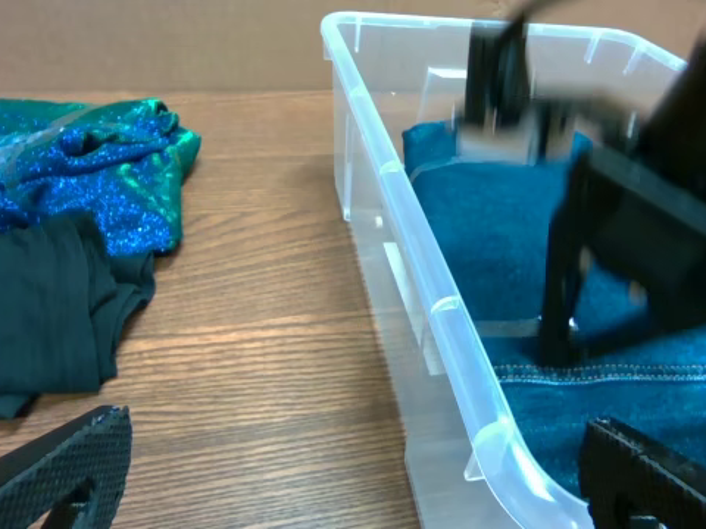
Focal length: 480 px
What advance is still needed to bring the fingertips level with the black garment seen at (12,306)?

~0.148 metres.

In the left-right direction, how far is the black garment seen at (12,306) from the fingers?

Left by 0.187 metres.

